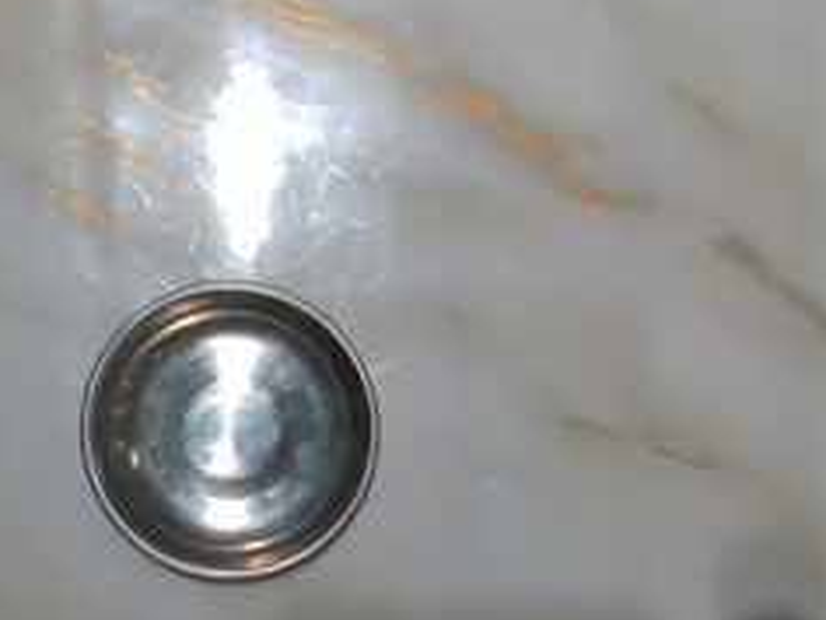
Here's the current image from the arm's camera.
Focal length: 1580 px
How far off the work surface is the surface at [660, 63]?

Approximately 0 mm.

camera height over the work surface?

Approximately 427 mm.

